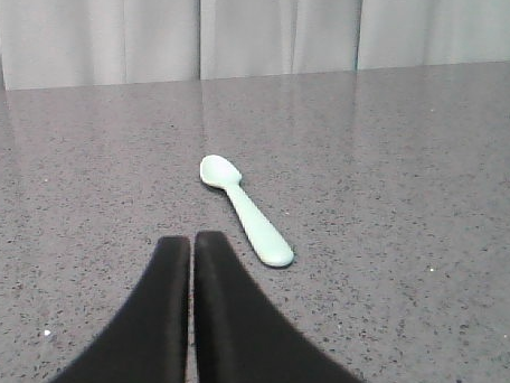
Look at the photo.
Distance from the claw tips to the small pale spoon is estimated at 34.1 cm.
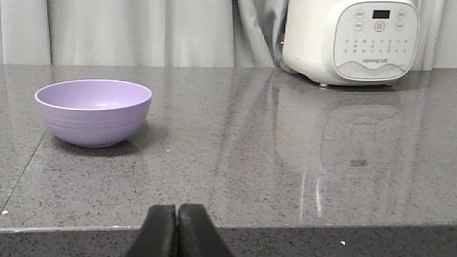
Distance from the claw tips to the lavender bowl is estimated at 39.5 cm.
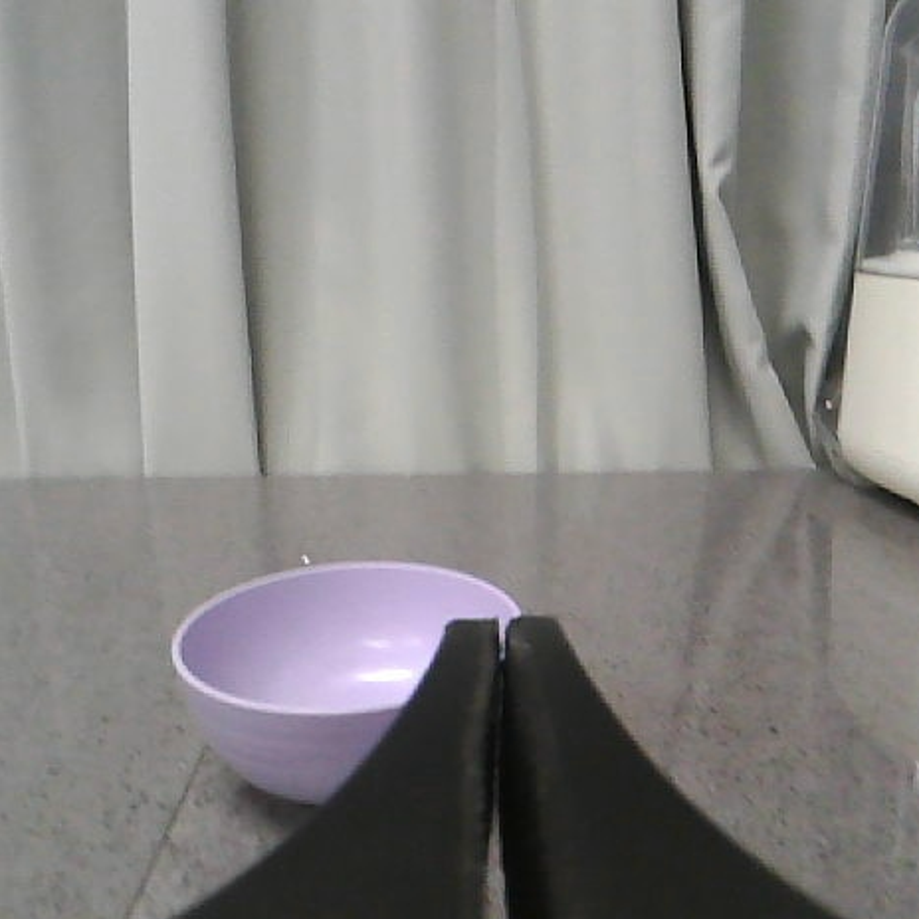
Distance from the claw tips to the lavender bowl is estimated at 32.9 cm.
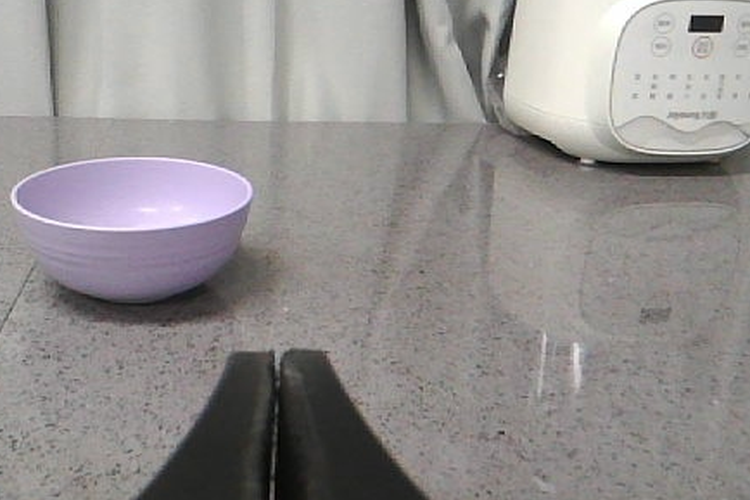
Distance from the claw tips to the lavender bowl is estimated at 43.7 cm.
